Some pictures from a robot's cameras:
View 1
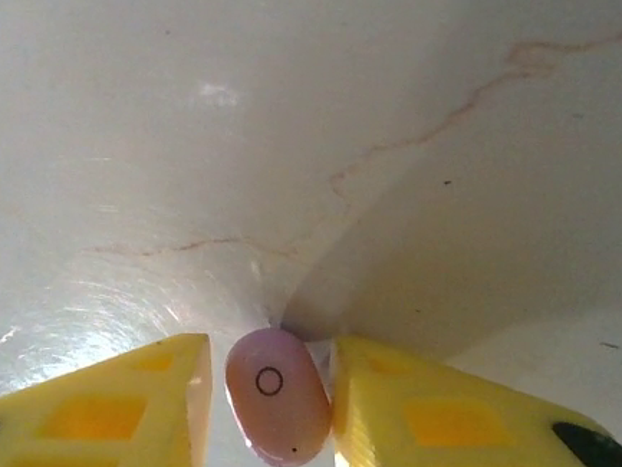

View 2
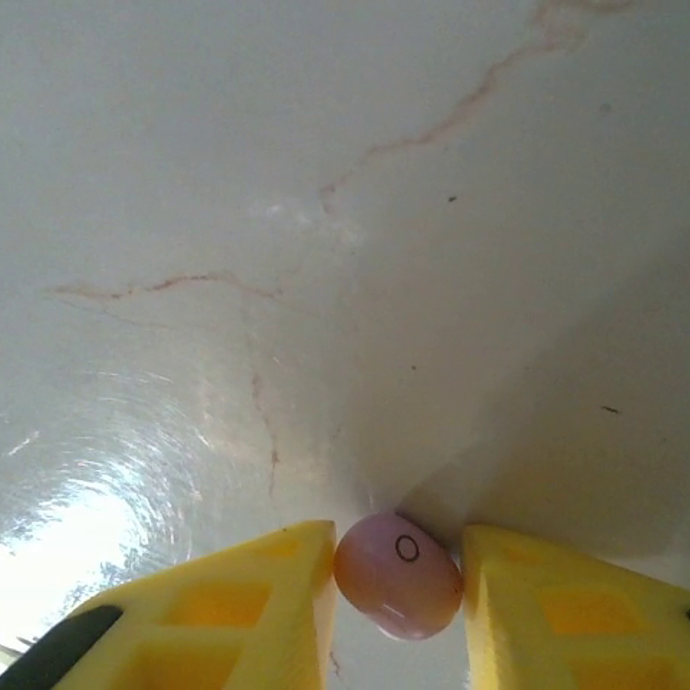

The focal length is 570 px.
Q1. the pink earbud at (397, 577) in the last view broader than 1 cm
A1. Yes.

